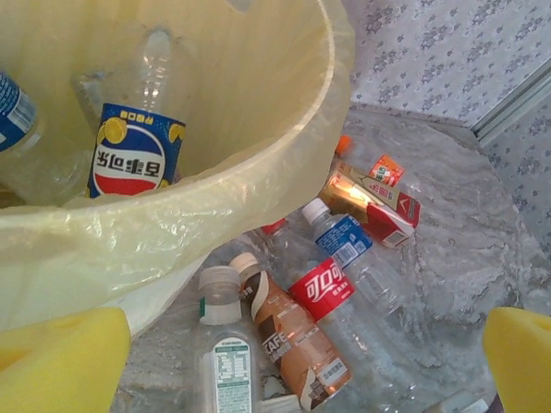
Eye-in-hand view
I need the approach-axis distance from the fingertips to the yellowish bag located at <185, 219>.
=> About 0.017 metres.
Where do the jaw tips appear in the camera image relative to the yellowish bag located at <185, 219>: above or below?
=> In the camera image, the jaw tips are below the yellowish bag located at <185, 219>.
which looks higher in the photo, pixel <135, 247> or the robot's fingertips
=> In the photo, pixel <135, 247> appears higher than the robot's fingertips.
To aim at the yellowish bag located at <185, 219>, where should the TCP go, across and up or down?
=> Move 0.033 metres to the left and 0.022 metres up.
